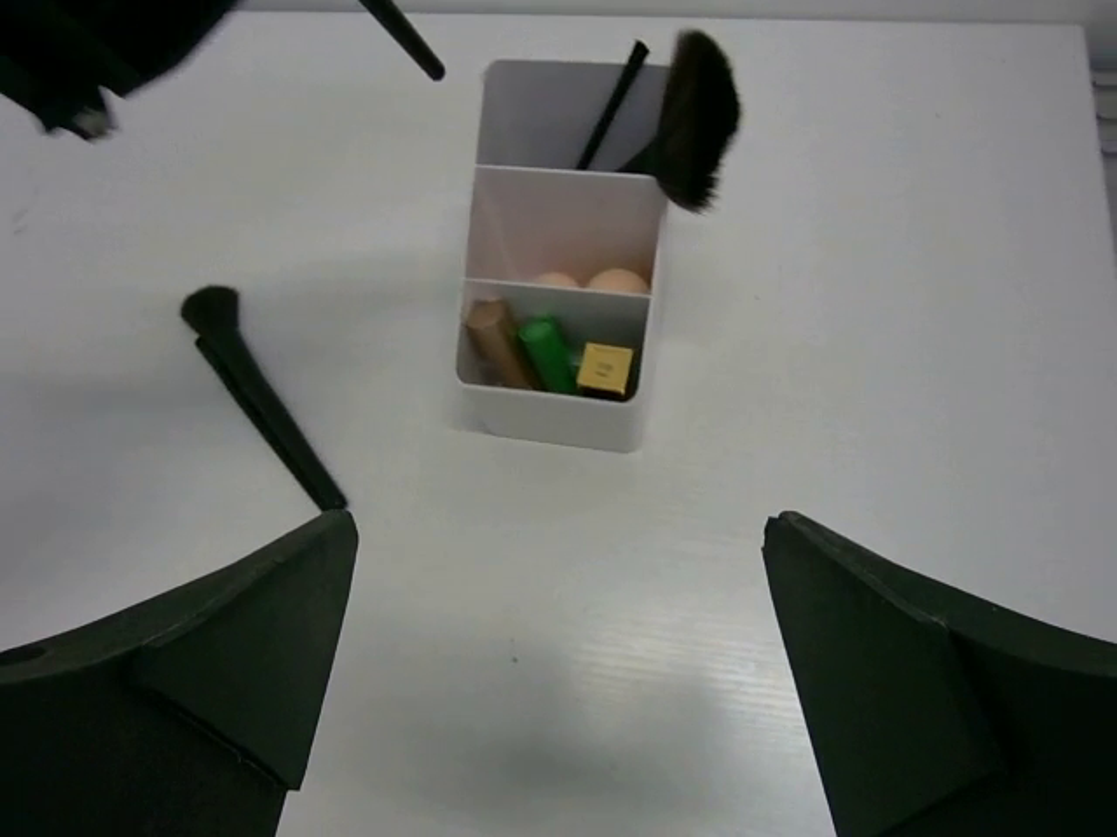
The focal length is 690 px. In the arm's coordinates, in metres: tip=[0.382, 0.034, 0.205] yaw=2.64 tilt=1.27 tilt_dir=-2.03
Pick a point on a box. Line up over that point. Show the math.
Box: pixel (559, 421)
Spot straight below the gripper: (624, 641)
Gap right in the image ≈ -0.027 m
Gap up in the image ≈ 0.107 m
Image right, in the arm's axes = (cos(yaw), sin(yaw)) = (cos(2.64), sin(2.64)) = (-0.877, 0.481)
Image up, in the arm's axes = (-sin(yaw), cos(yaw)) = (-0.481, -0.877)
Move = gap right * image right + gap up * image up = -0.027 * (-0.877, 0.481) + 0.107 * (-0.481, -0.877) = (-0.028, -0.107) m
New position = tip + move = (0.382, 0.034) + (-0.028, -0.107) = (0.354, -0.073) m
Distance to move = sqrt((-0.028)^2 + (-0.107)^2) = 0.111 m
Lined up already (within 0.02 m)? 0.111 >= 0.02, so no
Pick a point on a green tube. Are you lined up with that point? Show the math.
Green tube: pixel (547, 349)
Spot straight below the gripper: (624, 641)
Gap right in the image ≈ -0.030 m
Gap up in the image ≈ 0.136 m
Image right, in the arm's axes = (cos(yaw), sin(yaw)) = (cos(2.64), sin(2.64)) = (-0.877, 0.481)
Image up, in the arm's axes = (-sin(yaw), cos(yaw)) = (-0.481, -0.877)
Move = gap right * image right + gap up * image up = -0.030 * (-0.877, 0.481) + 0.136 * (-0.481, -0.877) = (-0.039, -0.134) m
New position = tip + move = (0.382, 0.034) + (-0.039, -0.134) = (0.343, -0.100) m
Distance to move = sqrt((-0.039)^2 + (-0.134)^2) = 0.140 m
Lined up (within 0.02 m)? 0.140 >= 0.02, so no
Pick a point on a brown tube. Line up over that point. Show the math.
Brown tube: pixel (496, 340)
Spot straight below the gripper: (624, 641)
Gap right in the image ≈ -0.054 m
Gap up in the image ≈ 0.137 m
Image right, in the arm's axes = (cos(yaw), sin(yaw)) = (cos(2.64), sin(2.64)) = (-0.877, 0.481)
Image up, in the arm's axes = (-sin(yaw), cos(yaw)) = (-0.481, -0.877)
Move = gap right * image right + gap up * image up = -0.054 * (-0.877, 0.481) + 0.137 * (-0.481, -0.877) = (-0.019, -0.146) m
New position = tip + move = (0.382, 0.034) + (-0.019, -0.146) = (0.363, -0.112) m
Distance to move = sqrt((-0.019)^2 + (-0.146)^2) = 0.147 m
Lined up already (within 0.02 m)? 0.147 >= 0.02, so no
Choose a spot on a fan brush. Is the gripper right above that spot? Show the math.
Fan brush: pixel (697, 114)
Spot straight below the gripper: (624, 641)
Gap right in the image ≈ 0.047 m
Gap up in the image ≈ 0.188 m
Image right, in the arm's axes = (cos(yaw), sin(yaw)) = (cos(2.64), sin(2.64)) = (-0.877, 0.481)
Image up, in the arm's axes = (-sin(yaw), cos(yaw)) = (-0.481, -0.877)
Move = gap right * image right + gap up * image up = 0.047 * (-0.877, 0.481) + 0.188 * (-0.481, -0.877) = (-0.132, -0.142) m
New position = tip + move = (0.382, 0.034) + (-0.132, -0.142) = (0.250, -0.108) m
Distance to move = sqrt((-0.132)^2 + (-0.142)^2) = 0.194 m
Lined up (within 0.02 m)? 0.194 >= 0.02, so no
